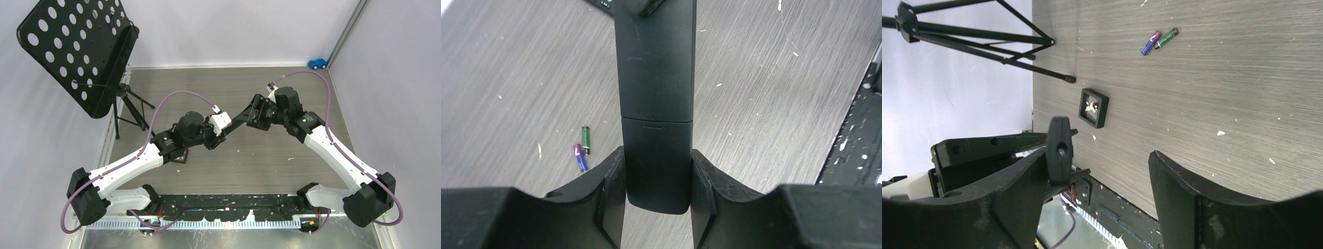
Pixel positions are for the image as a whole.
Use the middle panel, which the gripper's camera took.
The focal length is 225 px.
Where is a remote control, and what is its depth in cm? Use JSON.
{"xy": [655, 78], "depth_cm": 10.8}
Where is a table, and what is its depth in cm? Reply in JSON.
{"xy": [763, 104], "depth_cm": 32.7}
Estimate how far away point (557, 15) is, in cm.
39.7
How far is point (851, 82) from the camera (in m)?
0.319
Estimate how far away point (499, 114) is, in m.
0.374
